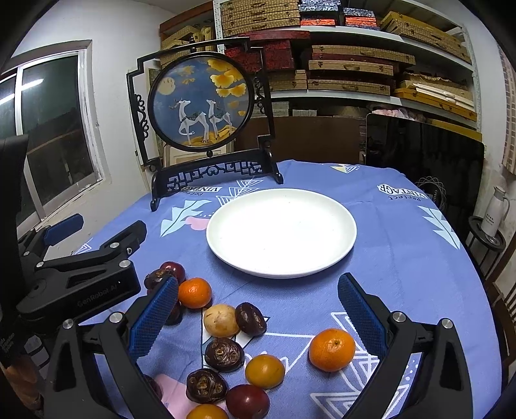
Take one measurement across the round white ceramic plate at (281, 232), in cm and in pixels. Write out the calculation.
Actual size: about 24.4 cm
Edges: (205, 233), (357, 233)
Size in pixels = 357 - 205 = 152 px
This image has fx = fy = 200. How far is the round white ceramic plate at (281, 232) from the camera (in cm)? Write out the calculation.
Distance from the camera = focal length * actual size / size in pixels = 200 * 24.4 / 152 = 32.1 cm
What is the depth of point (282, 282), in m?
0.266
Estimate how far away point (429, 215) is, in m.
0.330
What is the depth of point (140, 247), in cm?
36.2
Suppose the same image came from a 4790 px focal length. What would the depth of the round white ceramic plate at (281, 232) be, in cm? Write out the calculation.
Distance from the camera = focal length * actual size / size in pixels = 4790 * 24.4 / 152 = 768.9 cm
